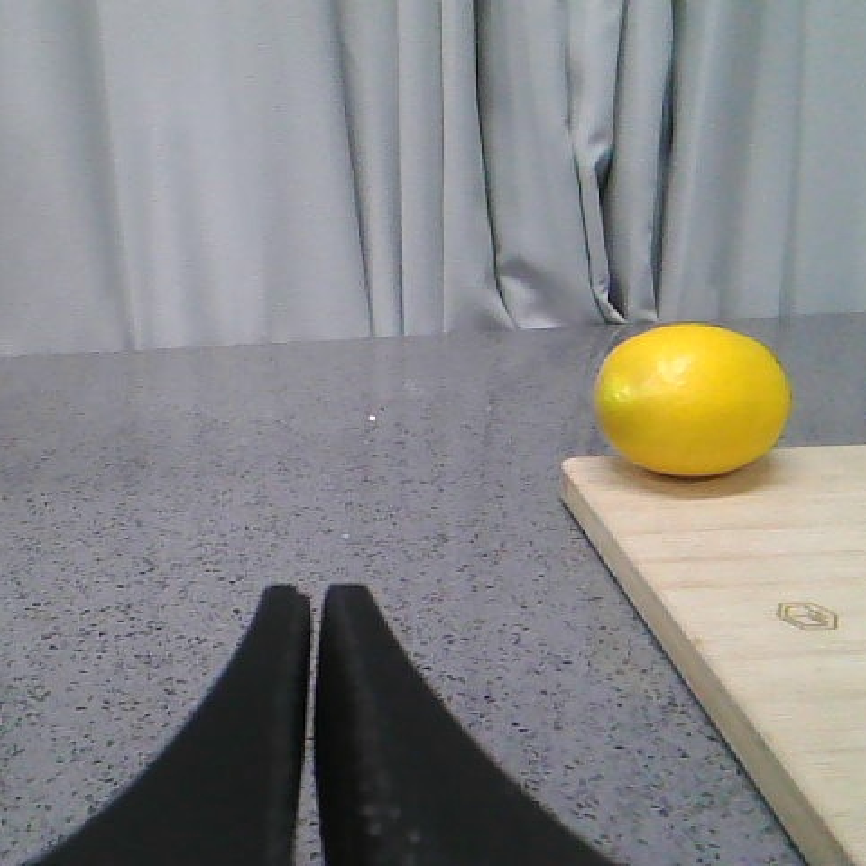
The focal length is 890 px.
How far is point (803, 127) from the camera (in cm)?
71.6
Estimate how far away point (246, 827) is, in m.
0.063
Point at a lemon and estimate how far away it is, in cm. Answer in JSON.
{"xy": [690, 397], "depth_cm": 34.7}
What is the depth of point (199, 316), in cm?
73.1
